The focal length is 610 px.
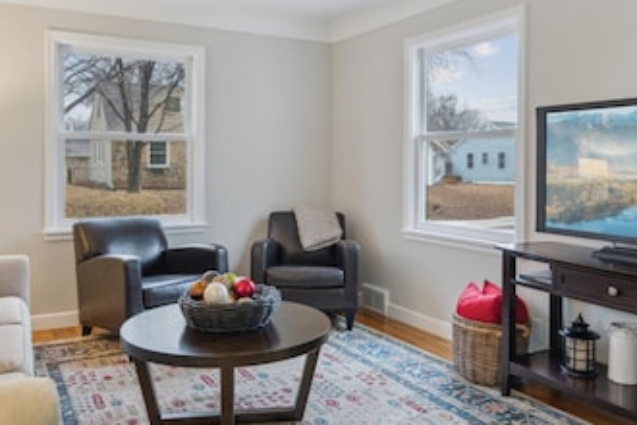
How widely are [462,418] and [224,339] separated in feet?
3.91

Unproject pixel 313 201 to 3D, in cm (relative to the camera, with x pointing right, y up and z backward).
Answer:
(-4, 10, -537)

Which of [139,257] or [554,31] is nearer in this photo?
[554,31]

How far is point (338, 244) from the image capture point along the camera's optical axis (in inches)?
178

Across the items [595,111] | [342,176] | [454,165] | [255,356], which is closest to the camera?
[255,356]

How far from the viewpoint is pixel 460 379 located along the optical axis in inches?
133

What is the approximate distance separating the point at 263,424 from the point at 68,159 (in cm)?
269

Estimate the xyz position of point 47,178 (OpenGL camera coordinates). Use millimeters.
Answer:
(-1914, 250, -4375)

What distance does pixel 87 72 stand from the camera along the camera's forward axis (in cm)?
454

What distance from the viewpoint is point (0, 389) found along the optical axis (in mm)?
1410

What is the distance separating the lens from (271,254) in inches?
181

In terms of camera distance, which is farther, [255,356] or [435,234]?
[435,234]

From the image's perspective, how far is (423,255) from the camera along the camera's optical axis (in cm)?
439

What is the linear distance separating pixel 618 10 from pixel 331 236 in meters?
2.58

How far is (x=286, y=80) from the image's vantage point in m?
5.16

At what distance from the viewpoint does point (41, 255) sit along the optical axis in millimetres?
4409

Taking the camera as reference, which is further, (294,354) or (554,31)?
(554,31)

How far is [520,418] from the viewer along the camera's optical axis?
9.47ft

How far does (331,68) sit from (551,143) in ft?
8.67

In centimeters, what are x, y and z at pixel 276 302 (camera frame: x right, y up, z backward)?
(-18, -40, -282)

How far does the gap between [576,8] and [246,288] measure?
2.27m

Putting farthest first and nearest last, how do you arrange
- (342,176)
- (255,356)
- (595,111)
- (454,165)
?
1. (342,176)
2. (454,165)
3. (595,111)
4. (255,356)

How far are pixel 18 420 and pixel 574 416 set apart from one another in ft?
8.07
